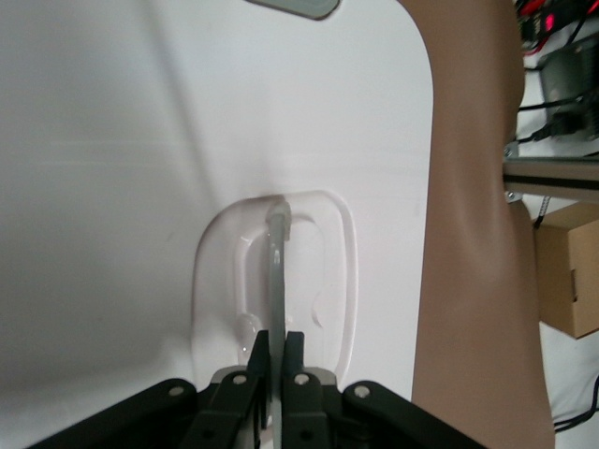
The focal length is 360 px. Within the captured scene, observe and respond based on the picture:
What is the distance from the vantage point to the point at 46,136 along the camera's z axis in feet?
0.47

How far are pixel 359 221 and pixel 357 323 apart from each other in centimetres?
5.9

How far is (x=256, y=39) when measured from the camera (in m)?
0.16

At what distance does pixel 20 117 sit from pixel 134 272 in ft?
0.24

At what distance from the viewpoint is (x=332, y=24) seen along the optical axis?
17.0cm

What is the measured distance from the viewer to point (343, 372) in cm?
20.9

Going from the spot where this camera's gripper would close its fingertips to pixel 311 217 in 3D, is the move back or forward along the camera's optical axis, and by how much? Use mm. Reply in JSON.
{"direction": "forward", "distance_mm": 25}

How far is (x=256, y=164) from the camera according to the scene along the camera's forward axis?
0.570ft

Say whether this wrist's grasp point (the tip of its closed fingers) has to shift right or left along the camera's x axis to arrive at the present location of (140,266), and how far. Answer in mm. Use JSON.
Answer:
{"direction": "left", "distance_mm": 63}

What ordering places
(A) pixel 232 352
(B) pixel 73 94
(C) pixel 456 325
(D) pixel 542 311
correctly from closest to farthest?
(B) pixel 73 94
(A) pixel 232 352
(C) pixel 456 325
(D) pixel 542 311

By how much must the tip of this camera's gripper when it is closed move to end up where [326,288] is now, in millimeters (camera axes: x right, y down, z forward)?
(23, -30, 32)

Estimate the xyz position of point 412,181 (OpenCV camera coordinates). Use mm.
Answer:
(62, -27, 204)

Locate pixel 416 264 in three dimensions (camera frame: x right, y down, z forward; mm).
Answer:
(68, 21, 216)

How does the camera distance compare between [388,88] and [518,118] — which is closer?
[388,88]

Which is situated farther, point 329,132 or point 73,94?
point 329,132

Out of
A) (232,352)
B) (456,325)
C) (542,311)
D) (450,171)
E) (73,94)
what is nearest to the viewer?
(73,94)

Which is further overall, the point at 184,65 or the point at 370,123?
the point at 370,123

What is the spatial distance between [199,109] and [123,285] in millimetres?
86

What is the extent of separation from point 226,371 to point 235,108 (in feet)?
0.37

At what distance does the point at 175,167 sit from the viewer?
0.536 ft

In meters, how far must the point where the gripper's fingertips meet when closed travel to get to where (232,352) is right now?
0.03

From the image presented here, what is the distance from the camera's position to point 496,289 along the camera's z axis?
1.695 ft

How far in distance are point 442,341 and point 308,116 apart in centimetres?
44.1

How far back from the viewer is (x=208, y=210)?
0.17 meters

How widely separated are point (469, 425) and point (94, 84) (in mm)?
646

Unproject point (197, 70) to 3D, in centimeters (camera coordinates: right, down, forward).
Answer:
(-4.6, -6.9, 15.6)

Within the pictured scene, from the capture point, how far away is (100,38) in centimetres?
14.2
